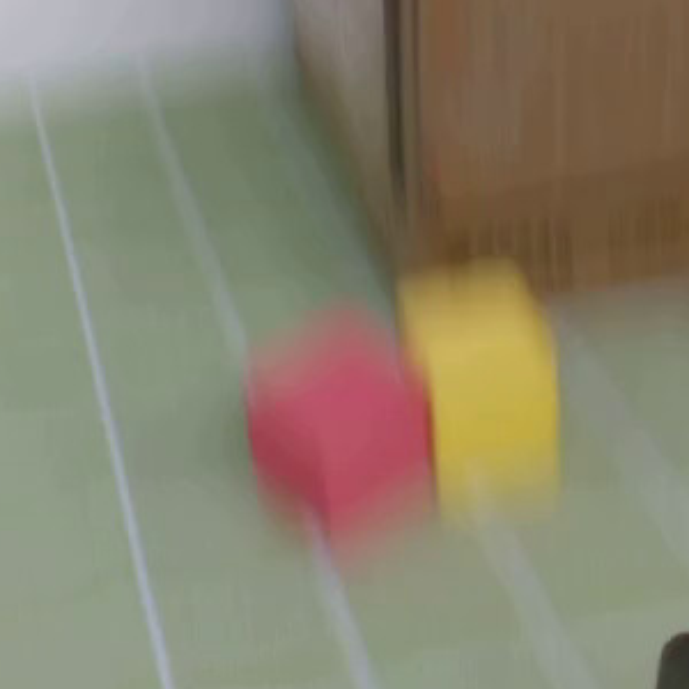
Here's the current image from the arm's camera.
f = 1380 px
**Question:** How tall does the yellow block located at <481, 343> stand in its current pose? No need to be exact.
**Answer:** 40 mm.

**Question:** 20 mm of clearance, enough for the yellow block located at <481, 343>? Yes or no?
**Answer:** No.

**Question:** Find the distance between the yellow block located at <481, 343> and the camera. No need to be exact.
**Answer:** 397 mm.

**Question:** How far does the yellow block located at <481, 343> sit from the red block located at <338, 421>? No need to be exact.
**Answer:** 52 mm.

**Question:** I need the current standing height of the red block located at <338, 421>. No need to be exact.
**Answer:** 41 mm.

